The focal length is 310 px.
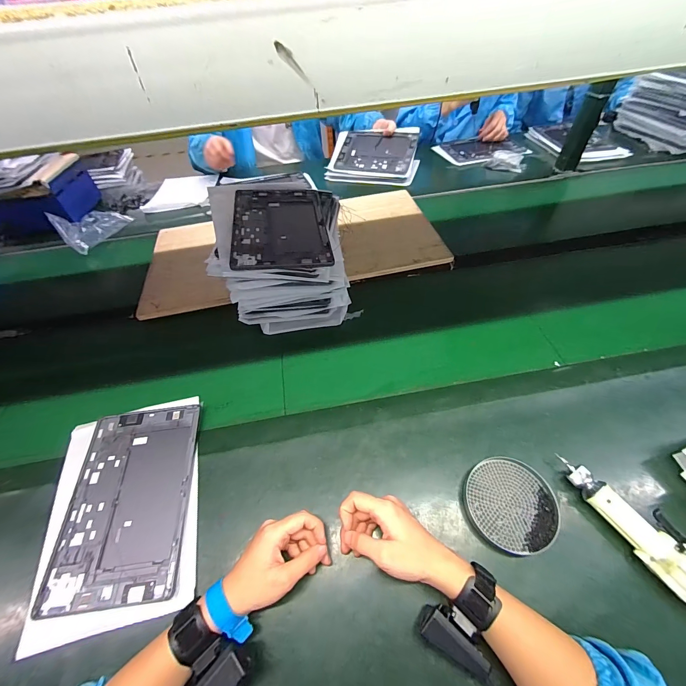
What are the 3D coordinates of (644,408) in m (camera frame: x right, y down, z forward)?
(0.474, 0.103, 0.490)

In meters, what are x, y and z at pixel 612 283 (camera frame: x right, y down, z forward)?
(0.657, -0.146, 0.759)

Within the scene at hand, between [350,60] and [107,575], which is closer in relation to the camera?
[350,60]

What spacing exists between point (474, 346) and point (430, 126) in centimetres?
95.2

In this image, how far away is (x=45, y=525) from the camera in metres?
0.42

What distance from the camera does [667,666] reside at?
0.34 m

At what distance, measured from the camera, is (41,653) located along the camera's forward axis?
35.1 cm

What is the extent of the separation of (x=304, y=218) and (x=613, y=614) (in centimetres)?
71.8

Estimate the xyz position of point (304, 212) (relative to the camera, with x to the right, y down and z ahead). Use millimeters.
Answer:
(-76, -256, 612)

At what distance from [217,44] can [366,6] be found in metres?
0.08

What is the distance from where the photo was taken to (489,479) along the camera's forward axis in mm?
434

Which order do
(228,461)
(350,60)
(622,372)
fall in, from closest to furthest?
1. (350,60)
2. (228,461)
3. (622,372)

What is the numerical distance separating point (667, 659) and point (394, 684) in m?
0.30

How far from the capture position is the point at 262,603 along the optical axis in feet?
1.09

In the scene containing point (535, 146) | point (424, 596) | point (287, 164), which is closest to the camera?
point (424, 596)

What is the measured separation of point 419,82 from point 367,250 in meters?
0.55

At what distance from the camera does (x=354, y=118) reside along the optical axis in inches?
45.73

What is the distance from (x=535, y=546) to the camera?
0.39 metres

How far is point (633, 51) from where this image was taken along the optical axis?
20.2 centimetres

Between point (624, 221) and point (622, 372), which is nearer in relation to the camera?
point (622, 372)

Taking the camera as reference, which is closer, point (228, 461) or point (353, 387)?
point (228, 461)

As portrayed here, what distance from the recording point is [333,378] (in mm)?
583

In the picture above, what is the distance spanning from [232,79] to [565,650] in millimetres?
549
